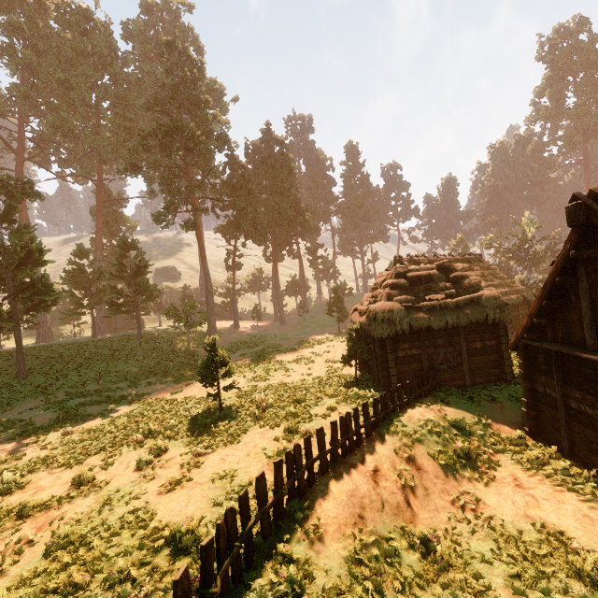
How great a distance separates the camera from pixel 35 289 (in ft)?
71.6

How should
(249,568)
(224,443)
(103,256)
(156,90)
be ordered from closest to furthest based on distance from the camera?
(249,568), (224,443), (156,90), (103,256)

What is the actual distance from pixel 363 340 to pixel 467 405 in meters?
5.78

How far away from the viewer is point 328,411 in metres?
12.5

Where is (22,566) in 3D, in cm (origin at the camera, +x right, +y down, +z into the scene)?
(-567, 549, 614)

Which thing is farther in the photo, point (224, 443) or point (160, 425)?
point (160, 425)

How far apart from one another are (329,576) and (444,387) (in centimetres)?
1143

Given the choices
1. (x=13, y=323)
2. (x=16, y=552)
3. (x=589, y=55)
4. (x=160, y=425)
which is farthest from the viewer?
(x=589, y=55)

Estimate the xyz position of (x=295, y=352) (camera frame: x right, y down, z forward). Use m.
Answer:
(-0.28, 4.57, 25.44)

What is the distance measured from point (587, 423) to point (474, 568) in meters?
5.71

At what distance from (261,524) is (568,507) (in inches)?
310

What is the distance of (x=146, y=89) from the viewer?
43812 millimetres

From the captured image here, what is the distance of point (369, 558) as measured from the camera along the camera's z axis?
6.20 meters

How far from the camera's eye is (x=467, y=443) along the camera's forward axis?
9750 mm

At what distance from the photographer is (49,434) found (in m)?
13.5

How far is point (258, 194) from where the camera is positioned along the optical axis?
1678 inches

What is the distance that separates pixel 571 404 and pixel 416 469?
5325mm

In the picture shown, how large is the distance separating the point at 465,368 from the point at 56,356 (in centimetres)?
3369

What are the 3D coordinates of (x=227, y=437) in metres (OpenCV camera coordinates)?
(-2.62, 5.09, 10.97)

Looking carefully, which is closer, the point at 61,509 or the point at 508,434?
the point at 61,509

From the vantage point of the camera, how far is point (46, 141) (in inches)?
1719

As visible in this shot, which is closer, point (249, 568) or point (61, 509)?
point (249, 568)

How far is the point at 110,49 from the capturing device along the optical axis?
43656mm
